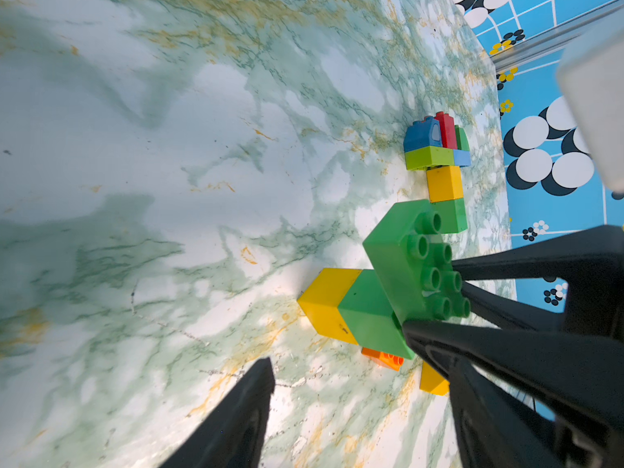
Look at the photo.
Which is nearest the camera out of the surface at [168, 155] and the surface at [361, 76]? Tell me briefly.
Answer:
Closer: the surface at [168, 155]
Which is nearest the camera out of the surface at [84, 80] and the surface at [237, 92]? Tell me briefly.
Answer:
Closer: the surface at [84, 80]
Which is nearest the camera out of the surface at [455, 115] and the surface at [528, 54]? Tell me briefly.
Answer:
Closer: the surface at [455, 115]
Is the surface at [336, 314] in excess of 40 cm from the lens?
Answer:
no
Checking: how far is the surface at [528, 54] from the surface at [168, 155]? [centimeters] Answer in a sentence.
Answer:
The distance is about 80.2 cm.
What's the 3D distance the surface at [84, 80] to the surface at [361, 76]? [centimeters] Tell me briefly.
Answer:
20.2 cm or so.
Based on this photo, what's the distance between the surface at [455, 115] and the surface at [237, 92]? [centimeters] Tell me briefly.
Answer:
Straight line: 36.9 cm.
